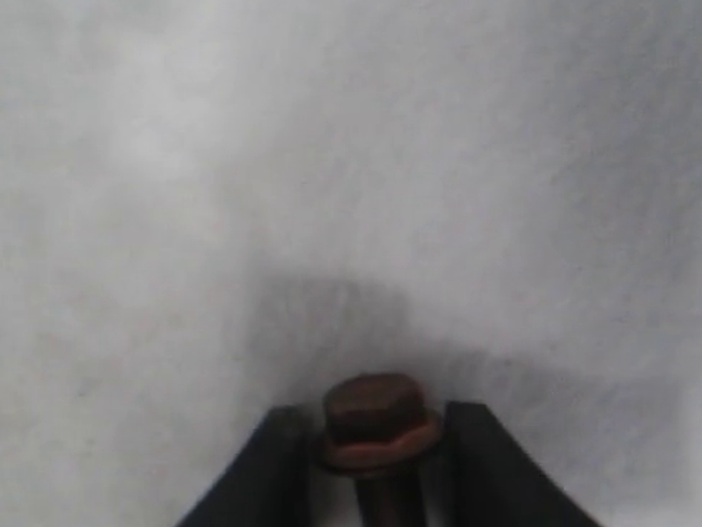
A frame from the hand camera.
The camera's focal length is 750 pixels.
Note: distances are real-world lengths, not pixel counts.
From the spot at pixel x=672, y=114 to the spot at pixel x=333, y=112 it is 0.054 meters.
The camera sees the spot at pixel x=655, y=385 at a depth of 0.123 meters.
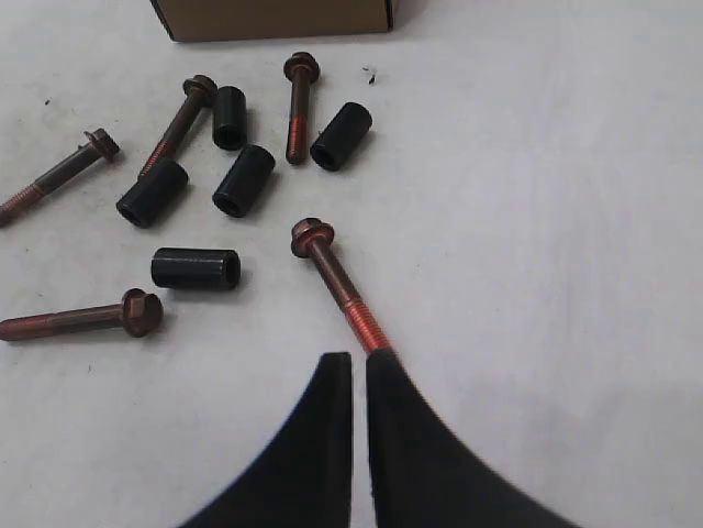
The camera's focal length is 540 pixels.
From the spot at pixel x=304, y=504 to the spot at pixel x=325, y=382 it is 0.036 meters.
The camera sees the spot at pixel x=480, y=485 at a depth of 0.073 meters.
